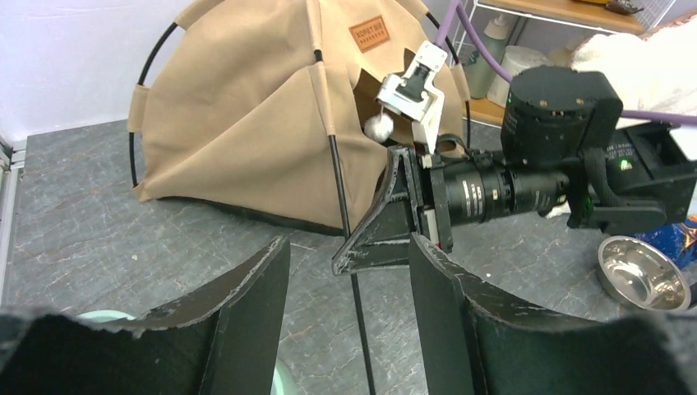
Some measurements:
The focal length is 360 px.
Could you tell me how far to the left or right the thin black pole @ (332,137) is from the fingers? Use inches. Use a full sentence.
The left/right gap between the gripper fingers and the thin black pole @ (332,137) measures 0.8 in left.
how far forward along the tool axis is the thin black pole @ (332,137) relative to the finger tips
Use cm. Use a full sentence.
The remaining forward travel before the fingers are even with the thin black pole @ (332,137) is 19.9 cm.
